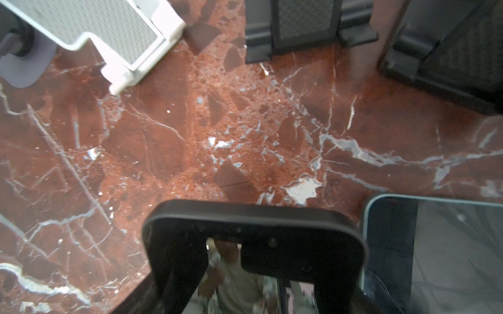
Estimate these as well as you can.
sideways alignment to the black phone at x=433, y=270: Right: 0.102 m.
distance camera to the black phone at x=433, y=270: 0.094 m.
